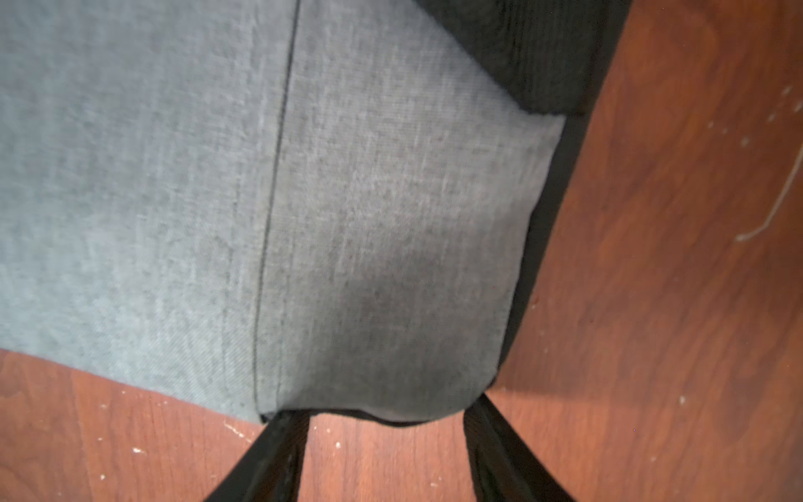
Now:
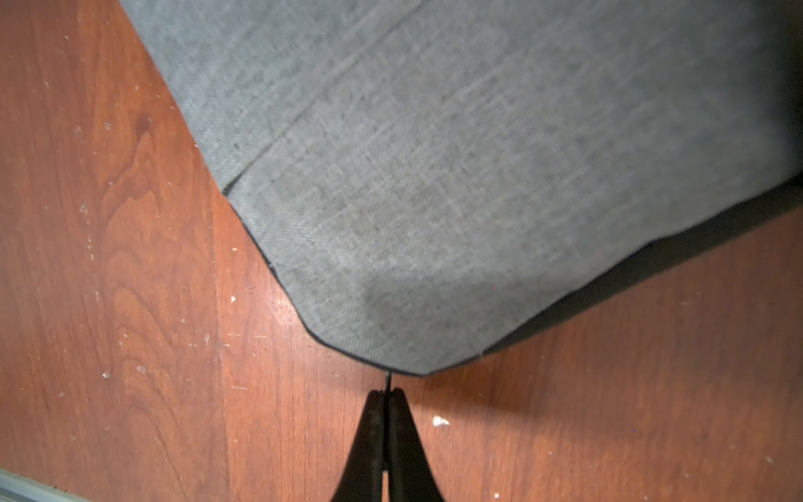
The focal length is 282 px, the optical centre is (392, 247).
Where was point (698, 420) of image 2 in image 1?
out of view
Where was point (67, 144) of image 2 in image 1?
out of view
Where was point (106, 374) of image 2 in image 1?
out of view
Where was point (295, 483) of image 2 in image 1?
out of view
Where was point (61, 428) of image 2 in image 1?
out of view
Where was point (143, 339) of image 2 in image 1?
out of view
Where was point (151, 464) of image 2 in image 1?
out of view
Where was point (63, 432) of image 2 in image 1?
out of view
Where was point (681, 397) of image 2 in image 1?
out of view
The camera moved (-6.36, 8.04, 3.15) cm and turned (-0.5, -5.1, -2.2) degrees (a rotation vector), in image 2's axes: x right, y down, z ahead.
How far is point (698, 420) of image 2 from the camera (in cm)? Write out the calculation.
Same point in image 1: out of view, so can't triangulate
Depth ≈ 9.4 cm
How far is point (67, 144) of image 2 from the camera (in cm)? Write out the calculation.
Same point in image 1: out of view, so can't triangulate
Depth ≈ 12.5 cm
